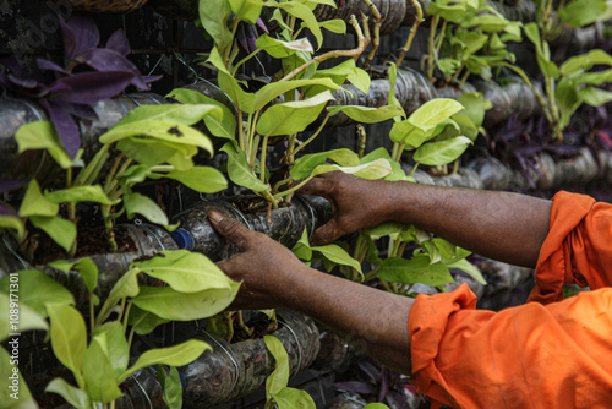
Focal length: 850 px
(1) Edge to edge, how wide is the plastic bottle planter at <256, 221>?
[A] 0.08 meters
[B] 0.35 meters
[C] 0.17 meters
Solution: [A] 0.08 meters
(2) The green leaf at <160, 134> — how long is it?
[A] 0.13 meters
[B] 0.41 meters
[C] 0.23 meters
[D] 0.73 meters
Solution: [A] 0.13 meters
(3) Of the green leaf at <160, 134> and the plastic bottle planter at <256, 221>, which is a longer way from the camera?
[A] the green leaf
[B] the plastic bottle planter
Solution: [B] the plastic bottle planter
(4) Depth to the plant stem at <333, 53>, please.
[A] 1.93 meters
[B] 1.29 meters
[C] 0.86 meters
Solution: [B] 1.29 meters
